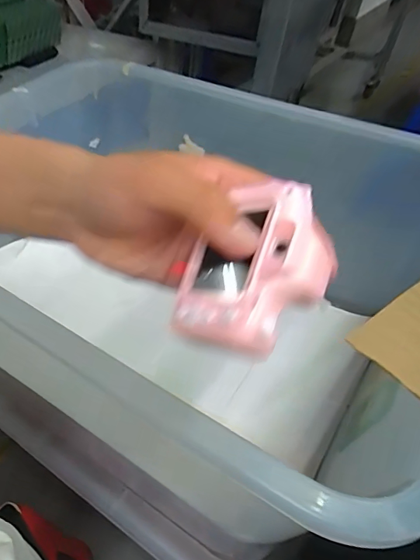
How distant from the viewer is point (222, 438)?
24.6 cm

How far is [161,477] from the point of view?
1.456 ft

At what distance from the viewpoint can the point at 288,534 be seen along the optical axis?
397mm

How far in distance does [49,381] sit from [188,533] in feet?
0.96

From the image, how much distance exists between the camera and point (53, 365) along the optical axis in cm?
48.6

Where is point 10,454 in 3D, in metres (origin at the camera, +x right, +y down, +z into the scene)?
(-0.520, 0.461, 0.902)

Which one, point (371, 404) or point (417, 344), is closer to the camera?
point (417, 344)

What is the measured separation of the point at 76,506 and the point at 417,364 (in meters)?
0.89

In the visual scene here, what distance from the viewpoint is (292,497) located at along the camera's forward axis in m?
0.23

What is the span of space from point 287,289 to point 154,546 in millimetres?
512

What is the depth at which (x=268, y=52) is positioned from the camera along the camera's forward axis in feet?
4.88

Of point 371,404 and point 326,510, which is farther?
point 371,404

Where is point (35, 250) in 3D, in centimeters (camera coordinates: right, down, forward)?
(-29.0, -4.0, 62.8)

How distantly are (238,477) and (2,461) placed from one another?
0.92 metres

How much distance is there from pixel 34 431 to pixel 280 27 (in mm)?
1340

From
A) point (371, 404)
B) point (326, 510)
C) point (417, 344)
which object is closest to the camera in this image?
point (326, 510)

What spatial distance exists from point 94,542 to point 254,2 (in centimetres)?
156.2

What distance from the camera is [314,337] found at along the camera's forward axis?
662mm

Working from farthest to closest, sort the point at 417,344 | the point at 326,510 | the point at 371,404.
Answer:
the point at 371,404, the point at 417,344, the point at 326,510

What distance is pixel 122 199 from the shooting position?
20.3 cm

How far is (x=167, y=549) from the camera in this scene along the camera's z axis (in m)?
0.51

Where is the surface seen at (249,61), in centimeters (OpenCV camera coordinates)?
(8.6, -68.5, 154.4)
